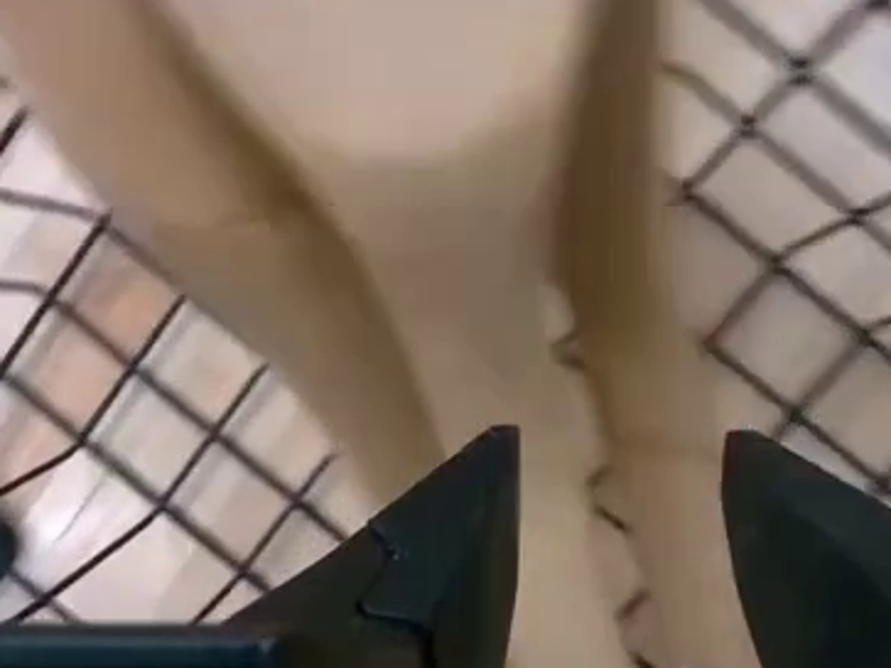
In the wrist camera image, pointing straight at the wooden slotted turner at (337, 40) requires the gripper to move up.
